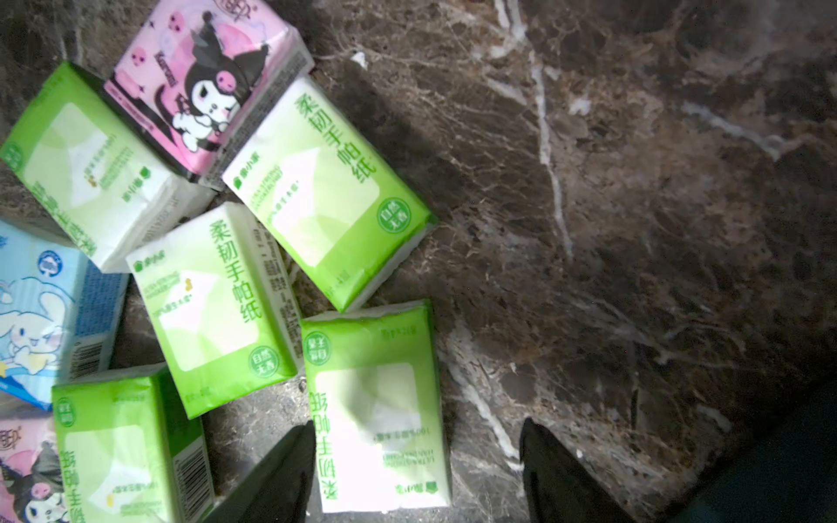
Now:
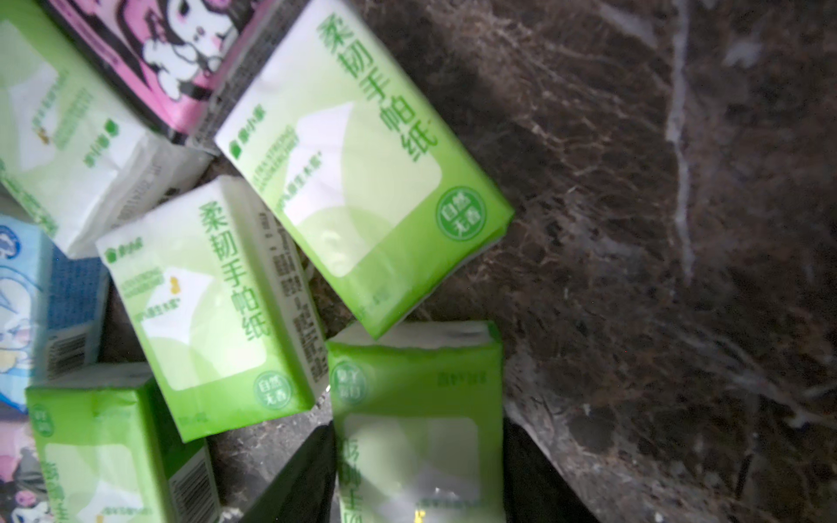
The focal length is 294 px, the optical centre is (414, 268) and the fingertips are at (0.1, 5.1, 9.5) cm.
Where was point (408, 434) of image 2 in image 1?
[363, 381]
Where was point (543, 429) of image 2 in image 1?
[482, 388]
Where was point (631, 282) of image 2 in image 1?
[532, 264]
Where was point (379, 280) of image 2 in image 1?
[340, 265]
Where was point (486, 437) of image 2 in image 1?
[421, 376]
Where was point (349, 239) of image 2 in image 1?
[319, 239]
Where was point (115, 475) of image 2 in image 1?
[127, 453]
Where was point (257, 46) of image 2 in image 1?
[253, 113]
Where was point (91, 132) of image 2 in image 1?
[129, 176]
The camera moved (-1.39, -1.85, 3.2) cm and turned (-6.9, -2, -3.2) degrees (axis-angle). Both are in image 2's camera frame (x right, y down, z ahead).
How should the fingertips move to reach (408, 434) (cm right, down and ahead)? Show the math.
Match in image 1: (363, 381)
Lens distortion: small
Corrected for the turn = (363, 381) rotated by (6.9, 2, 3.2) degrees = (370, 339)
Parallax in y = 339 - 434 = -95 px
Pixels from centre = 339 - 268 = 71 px
Depth = (focal length × move down - pixels from centre × move ahead) / parallax = (294 × (-1.85) - 71 × 3.2) / (-95) = (-543.9 - 227.2) / (-95) = -771.1 / (-95) = 8.1 cm
Right of the camera ≈ -0.2 cm
Down from the camera ≈ 4.3 cm
Offset = (right, down, depth) - fingertips = (-0.2, 4.3, 8.1) - (0.1, 5.1, 9.5) = (-0.3, -0.8, -1.4) cm
Would closing now pinch that exact spot? maybe
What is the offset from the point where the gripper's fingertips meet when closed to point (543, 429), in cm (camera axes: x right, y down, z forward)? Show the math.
Match in image 1: (482, 388)
Lens distortion: small
Corrected for the turn = (482, 388) rotated by (6.9, 2, 3.2) degrees = (484, 353)
Parallax in y = 353 - 429 = -76 px
Pixels from centre = 353 - 268 = 85 px
Depth = (focal length × move down - pixels from centre × move ahead) / parallax = (294 × (-1.85) - 85 × 3.2) / (-76) = (-543.9 - 272) / (-76) = -815.9 / (-76) = 10.7 cm
Right of the camera ≈ 4.7 cm
Down from the camera ≈ 5.5 cm
Offset = (right, down, depth) - fingertips = (4.7, 5.5, 10.7) - (0.1, 5.1, 9.5) = (4.6, 0.4, 1.2) cm
Would closing now pinch that exact spot? maybe
